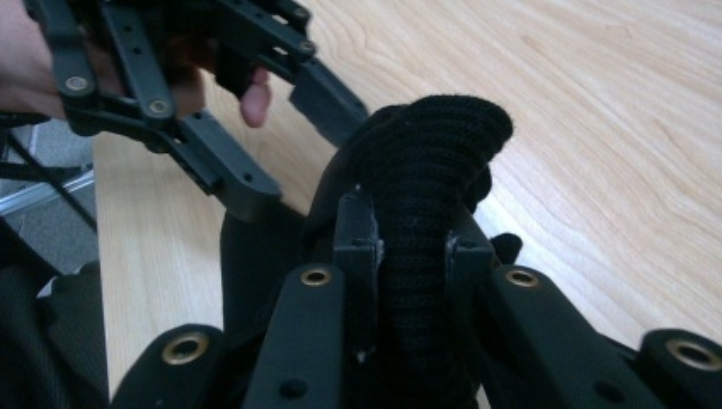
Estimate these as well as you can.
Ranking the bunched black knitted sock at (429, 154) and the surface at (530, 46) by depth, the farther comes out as the surface at (530, 46).
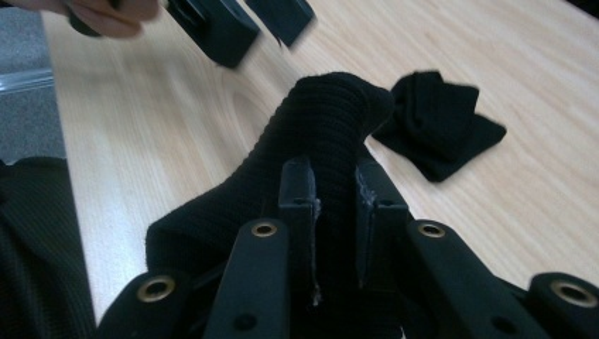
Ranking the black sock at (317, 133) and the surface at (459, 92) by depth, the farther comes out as the surface at (459, 92).
